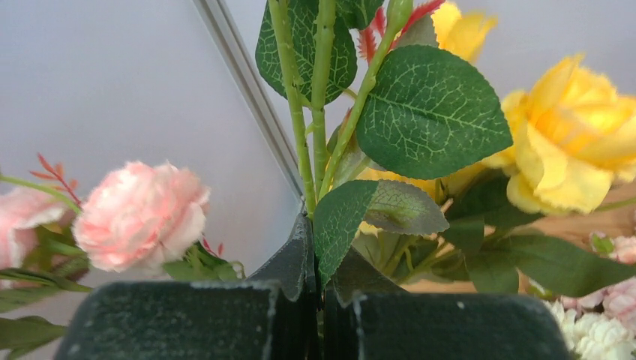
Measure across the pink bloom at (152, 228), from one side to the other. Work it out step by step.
True size ≈ 6.5 cm
Edges: (103, 179), (180, 256)
Size in pixels = sqrt((180 - 103)^2 + (256 - 179)^2) = 109 px
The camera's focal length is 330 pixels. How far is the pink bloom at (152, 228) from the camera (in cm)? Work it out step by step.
Depth = focal length * true size / size in pixels = 330 * 6.5 / 109 = 19.7 cm
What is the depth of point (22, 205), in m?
0.191
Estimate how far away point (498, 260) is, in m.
0.168
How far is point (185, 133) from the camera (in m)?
0.429
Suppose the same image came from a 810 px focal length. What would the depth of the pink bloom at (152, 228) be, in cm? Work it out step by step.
Depth = focal length * true size / size in pixels = 810 * 6.5 / 109 = 48.3 cm
